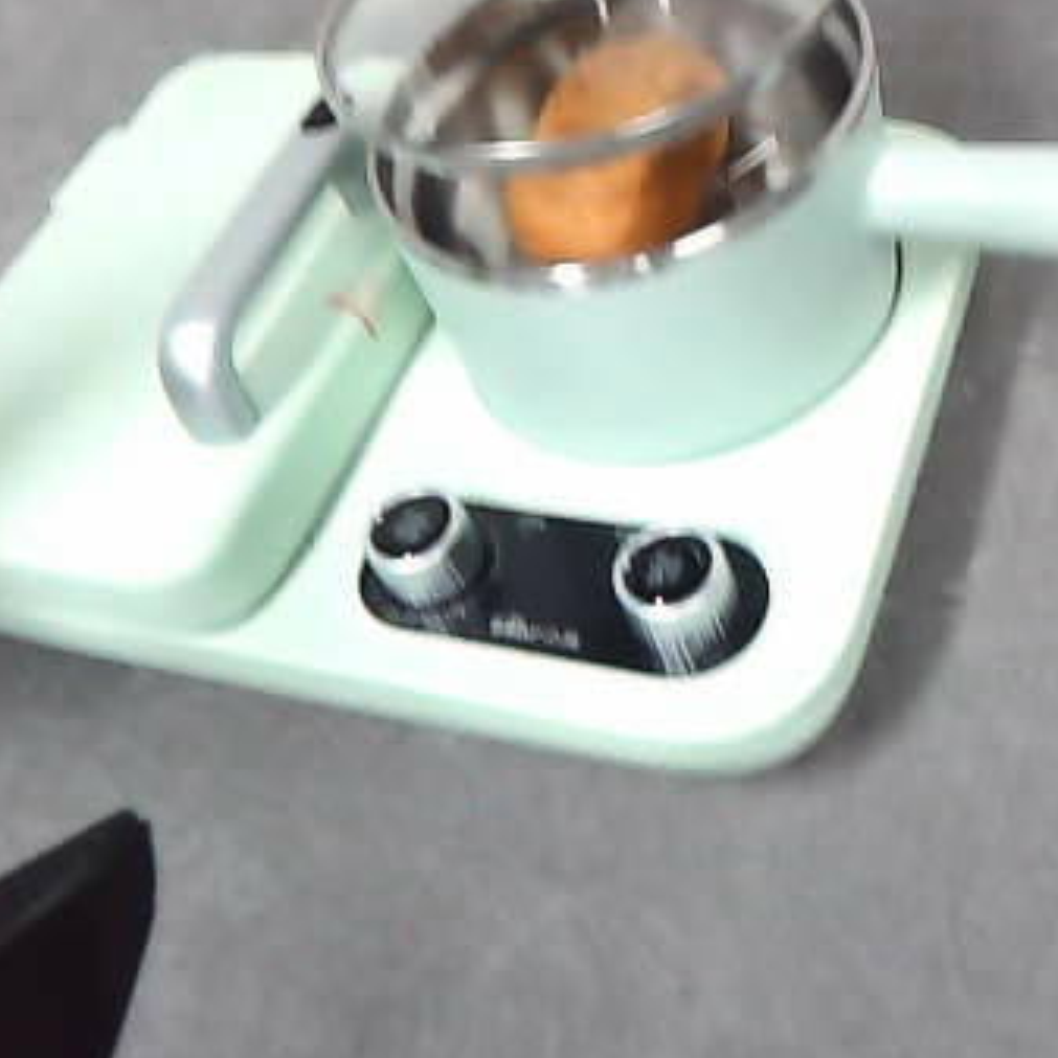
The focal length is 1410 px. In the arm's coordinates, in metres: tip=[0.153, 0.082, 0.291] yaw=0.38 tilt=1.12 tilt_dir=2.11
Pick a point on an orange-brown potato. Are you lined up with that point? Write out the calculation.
Orange-brown potato: at (638, 202)
Going straight down, the gripper lands: below the image
Error right in the image ≈ -0.045 m
Error up in the image ≈ 0.292 m
Image right, in the arm's axes = (cos(yaw), sin(yaw)) = (cos(0.38), sin(0.38)) = (0.929, 0.371)
Image up, in the arm's axes = (-sin(yaw), cos(yaw)) = (-0.371, 0.929)
Move = error right × image right + error up × image up = -0.045 × (0.929, 0.371) + 0.292 × (-0.371, 0.929) = (-0.150, 0.255) m
Goal = tip + move = (0.153, 0.082) + (-0.150, 0.255) = (0.003, 0.337) m
Distance to move = √((-0.150)² + 0.255²) = 0.296 m
Lined up (within 0.02 m)? 0.296 ≥ 0.02, so no
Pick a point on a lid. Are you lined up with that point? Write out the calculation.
Lid: at (444, 54)
Going straight down, the gripper lands: below the image
Error right in the image ≈ -0.099 m
Error up in the image ≈ 0.345 m
Image right, in the arm's axes = (cos(yaw), sin(yaw)) = (cos(0.38), sin(0.38)) = (0.929, 0.371)
Image up, in the arm's axes = (-sin(yaw), cos(yaw)) = (-0.371, 0.929)
Move = error right × image right + error up × image up = -0.099 × (0.929, 0.371) + 0.345 × (-0.371, 0.929) = (-0.220, 0.284) m
Goal = tip + move = (0.153, 0.082) + (-0.220, 0.284) = (-0.067, 0.366) m
Distance to move = √((-0.220)² + 0.284²) = 0.359 m
Lined up (within 0.02 m)? 0.359 ≥ 0.02, so no
